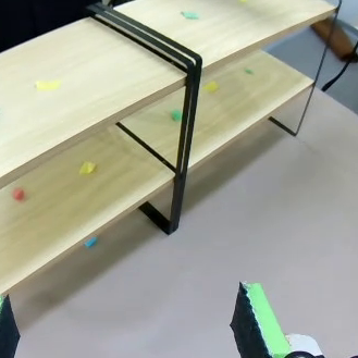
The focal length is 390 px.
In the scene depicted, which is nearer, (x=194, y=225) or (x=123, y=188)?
(x=123, y=188)

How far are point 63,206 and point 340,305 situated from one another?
19.71 inches

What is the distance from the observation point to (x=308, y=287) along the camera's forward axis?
26.09 inches

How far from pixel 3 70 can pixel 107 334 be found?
0.417m

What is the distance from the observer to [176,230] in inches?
28.08

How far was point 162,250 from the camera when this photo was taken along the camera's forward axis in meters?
0.684

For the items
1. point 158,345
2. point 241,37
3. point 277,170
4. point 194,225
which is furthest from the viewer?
point 277,170

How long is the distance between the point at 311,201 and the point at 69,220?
1.649 ft

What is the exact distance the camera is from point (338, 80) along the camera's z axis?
2499 mm

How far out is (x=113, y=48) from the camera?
475 mm

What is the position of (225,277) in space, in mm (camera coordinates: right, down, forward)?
(83, 168, 661)

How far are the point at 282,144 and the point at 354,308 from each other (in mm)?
400

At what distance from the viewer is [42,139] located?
0.366 meters

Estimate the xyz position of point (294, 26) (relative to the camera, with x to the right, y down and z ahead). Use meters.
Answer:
(0.186, -0.239, 0.576)

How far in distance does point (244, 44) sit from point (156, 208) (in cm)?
35.7

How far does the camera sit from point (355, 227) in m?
0.755

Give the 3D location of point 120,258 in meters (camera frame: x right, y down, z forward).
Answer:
(-0.100, 0.137, 0.665)

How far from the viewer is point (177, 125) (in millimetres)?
660

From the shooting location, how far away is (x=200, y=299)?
0.632 meters

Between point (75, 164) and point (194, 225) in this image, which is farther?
point (194, 225)

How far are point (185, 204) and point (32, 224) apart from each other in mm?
326

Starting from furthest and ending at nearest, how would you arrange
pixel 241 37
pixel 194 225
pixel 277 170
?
pixel 277 170, pixel 194 225, pixel 241 37

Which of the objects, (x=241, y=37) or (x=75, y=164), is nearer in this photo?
(x=241, y=37)
